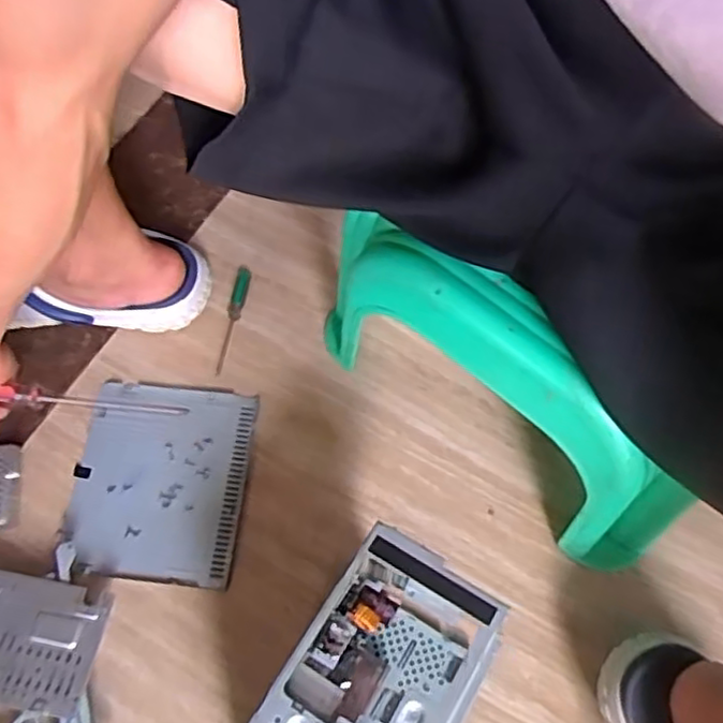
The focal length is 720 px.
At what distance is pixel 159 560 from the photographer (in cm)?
60.8

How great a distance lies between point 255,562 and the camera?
61.0 centimetres

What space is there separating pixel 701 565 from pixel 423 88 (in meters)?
0.47

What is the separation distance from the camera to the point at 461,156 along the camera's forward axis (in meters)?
0.40

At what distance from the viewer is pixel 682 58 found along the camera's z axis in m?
0.28

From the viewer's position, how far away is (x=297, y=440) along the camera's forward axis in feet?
2.15

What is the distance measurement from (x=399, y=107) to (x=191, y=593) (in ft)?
1.38

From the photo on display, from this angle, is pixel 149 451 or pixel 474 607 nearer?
pixel 474 607

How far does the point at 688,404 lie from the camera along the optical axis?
0.38 m

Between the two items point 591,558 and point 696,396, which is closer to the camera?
point 696,396

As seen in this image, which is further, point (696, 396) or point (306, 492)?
point (306, 492)

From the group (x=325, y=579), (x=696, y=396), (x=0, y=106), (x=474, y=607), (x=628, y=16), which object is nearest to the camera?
(x=628, y=16)

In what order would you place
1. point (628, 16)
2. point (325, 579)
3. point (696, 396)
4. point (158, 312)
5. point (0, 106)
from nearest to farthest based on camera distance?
point (628, 16) → point (0, 106) → point (696, 396) → point (325, 579) → point (158, 312)

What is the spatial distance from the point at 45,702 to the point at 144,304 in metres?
0.33

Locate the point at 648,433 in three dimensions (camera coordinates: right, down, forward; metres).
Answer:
(0.165, 0.042, 0.417)

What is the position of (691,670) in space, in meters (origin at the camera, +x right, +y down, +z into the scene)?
(0.229, 0.215, 0.503)

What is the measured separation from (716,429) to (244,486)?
1.307 feet

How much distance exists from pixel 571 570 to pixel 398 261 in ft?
1.01

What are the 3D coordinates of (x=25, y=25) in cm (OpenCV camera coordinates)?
(-13.7, -13.7, 29.5)

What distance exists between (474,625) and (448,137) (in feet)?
0.91

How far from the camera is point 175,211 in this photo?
756 millimetres

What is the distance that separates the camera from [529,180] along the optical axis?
1.250 feet

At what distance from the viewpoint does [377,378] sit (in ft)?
2.24
